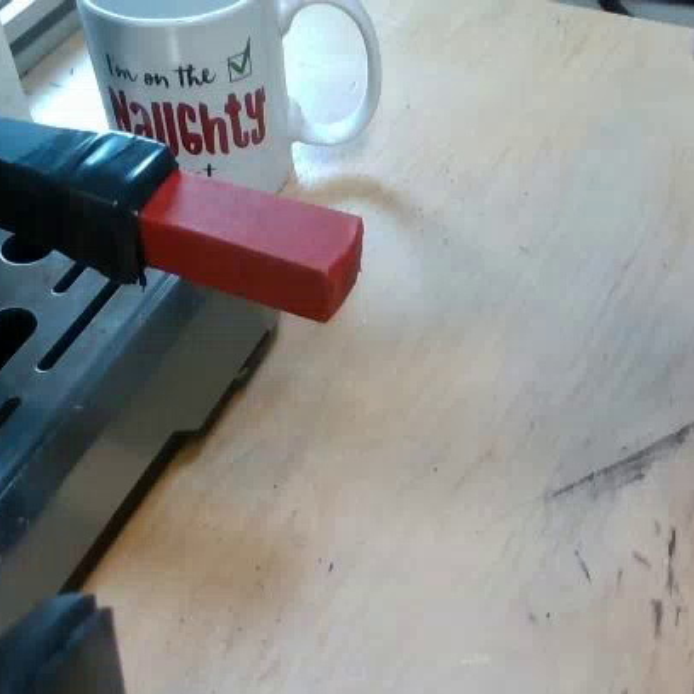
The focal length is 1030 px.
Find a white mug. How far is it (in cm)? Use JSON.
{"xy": [189, 68], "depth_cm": 41.2}
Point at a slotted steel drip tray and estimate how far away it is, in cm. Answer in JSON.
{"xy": [7, 390], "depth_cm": 32.5}
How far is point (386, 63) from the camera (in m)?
0.553
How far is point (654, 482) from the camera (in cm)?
36.9
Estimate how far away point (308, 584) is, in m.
0.343
